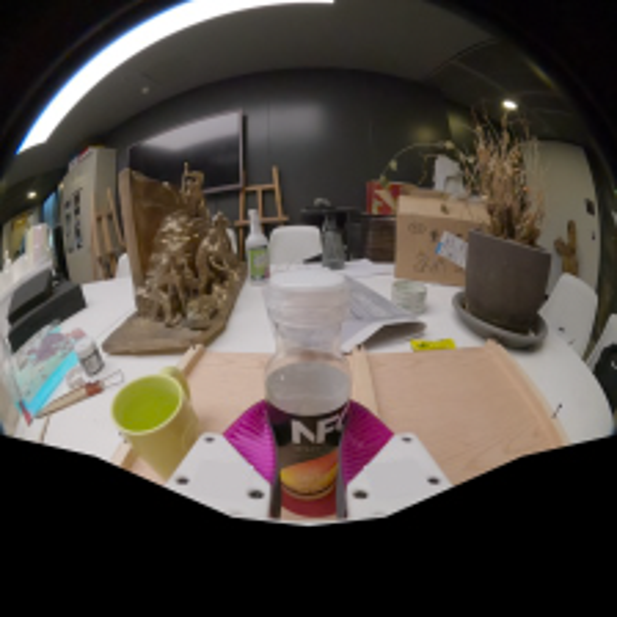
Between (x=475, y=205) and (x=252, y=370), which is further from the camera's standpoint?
(x=475, y=205)

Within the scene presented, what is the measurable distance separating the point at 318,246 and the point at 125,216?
1368 mm

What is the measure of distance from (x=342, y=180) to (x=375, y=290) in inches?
72.56

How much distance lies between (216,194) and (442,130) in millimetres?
2588

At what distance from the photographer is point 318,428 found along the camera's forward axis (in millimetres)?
106

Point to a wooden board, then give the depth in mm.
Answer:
(455,395), 273 mm

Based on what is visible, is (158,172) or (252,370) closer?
(252,370)

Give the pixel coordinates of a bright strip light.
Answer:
(117, 50)

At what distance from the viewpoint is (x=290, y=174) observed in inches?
80.81

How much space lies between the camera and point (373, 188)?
1754 millimetres

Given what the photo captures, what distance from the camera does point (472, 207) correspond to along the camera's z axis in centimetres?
57.5

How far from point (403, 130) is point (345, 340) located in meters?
2.546

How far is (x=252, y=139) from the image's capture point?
74.50 inches

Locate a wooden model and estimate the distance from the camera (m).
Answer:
(188, 271), 0.456 m

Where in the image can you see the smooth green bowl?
(147, 409)

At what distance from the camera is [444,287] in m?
0.670

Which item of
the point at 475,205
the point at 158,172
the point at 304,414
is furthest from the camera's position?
the point at 158,172

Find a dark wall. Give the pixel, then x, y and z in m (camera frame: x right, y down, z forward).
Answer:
[331,125], at (0.215, -1.785, 1.850)

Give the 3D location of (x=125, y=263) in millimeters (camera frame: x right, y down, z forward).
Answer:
(-1447, -346, 1442)

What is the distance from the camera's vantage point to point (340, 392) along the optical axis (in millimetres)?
106

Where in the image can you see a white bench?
(577,392)

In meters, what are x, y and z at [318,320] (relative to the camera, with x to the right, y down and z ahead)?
(0.003, 0.005, 0.093)

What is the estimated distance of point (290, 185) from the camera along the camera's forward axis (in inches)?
82.40
